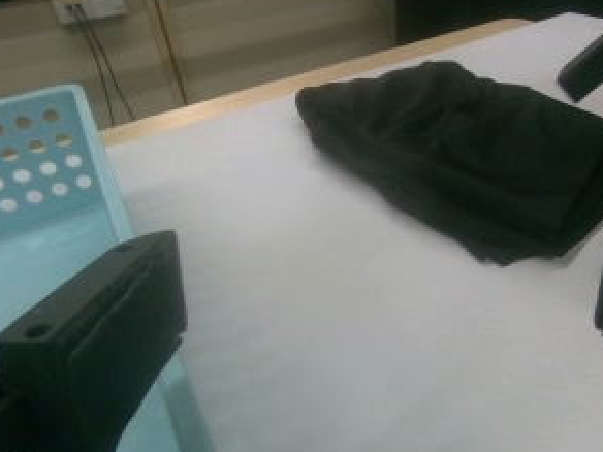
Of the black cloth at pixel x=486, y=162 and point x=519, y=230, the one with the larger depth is the black cloth at pixel x=486, y=162.
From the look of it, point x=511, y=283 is 22.3 centimetres from the camera.
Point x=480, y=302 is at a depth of 21.6 centimetres.
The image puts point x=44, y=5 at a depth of 120.4 centimetres.
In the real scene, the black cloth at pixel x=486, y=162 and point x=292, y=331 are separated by 15.9 centimetres, point to point.
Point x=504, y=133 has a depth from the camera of 29.7 centimetres.
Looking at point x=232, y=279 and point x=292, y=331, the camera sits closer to point x=292, y=331.
